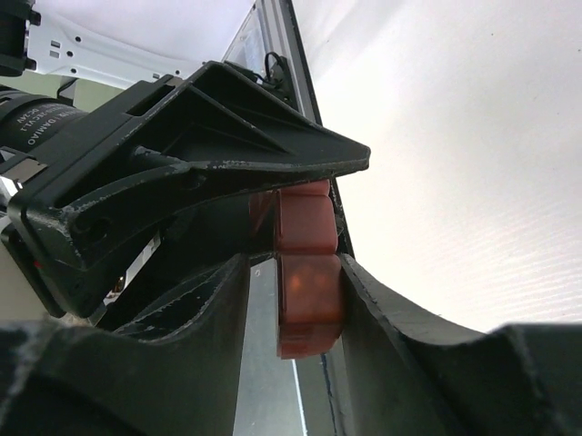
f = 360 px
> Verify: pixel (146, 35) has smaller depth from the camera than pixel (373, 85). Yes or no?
no
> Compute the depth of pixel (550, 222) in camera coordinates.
about 26.2 centimetres
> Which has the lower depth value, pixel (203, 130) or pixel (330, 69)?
pixel (203, 130)
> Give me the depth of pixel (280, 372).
about 52.1 centimetres
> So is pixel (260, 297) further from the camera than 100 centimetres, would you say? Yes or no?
no
